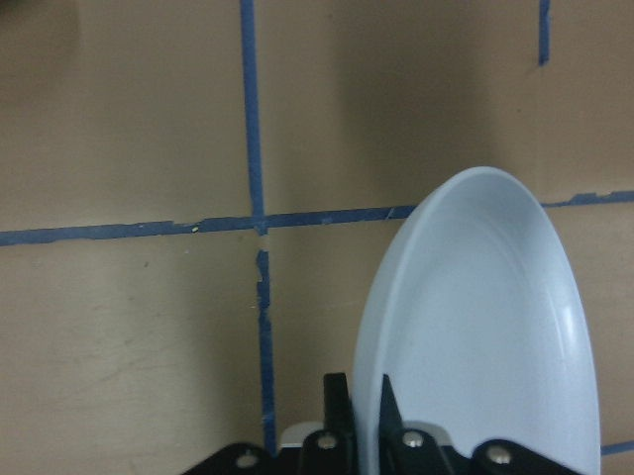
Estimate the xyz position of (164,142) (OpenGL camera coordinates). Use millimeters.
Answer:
(-107, 67, -318)

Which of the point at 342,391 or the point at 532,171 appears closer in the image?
the point at 342,391

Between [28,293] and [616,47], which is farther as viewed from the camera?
[616,47]

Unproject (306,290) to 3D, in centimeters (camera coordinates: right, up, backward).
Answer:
(-1.0, -3.9, -35.1)

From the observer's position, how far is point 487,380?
22.4 cm

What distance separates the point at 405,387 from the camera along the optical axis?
190 mm

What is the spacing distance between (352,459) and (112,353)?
26.0 cm

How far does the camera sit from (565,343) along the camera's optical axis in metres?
0.245

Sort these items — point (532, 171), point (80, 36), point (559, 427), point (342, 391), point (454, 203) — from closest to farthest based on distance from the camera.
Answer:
point (342, 391) < point (454, 203) < point (559, 427) < point (80, 36) < point (532, 171)

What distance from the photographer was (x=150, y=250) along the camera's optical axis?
1.059ft

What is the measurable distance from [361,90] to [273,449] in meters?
0.284

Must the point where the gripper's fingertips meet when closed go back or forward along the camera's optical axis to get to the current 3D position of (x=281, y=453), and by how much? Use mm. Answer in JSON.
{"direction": "back", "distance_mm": 43}

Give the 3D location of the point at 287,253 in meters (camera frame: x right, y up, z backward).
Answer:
(-0.024, -0.011, -0.345)

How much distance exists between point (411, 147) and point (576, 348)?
0.185 metres

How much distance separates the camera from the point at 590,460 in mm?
233

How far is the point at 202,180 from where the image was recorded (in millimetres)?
326

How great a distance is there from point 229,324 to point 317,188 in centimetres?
12.0

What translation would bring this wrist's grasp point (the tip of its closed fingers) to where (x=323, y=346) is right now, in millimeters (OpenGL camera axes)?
(-10, -26, -198)

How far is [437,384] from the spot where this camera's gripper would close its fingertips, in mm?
59

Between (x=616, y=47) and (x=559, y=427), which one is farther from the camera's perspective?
(x=616, y=47)

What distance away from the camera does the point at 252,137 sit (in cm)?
33.1

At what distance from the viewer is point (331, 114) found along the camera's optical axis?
343mm

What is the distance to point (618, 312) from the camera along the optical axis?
41.5 centimetres

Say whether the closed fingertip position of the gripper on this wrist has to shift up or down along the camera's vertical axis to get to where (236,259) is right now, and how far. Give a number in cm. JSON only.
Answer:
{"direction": "up", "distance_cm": 4.2}

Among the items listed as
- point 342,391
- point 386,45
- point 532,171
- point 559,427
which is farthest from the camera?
point 532,171

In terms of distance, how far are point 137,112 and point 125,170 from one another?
0.041 metres

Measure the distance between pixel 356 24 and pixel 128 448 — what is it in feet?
1.157
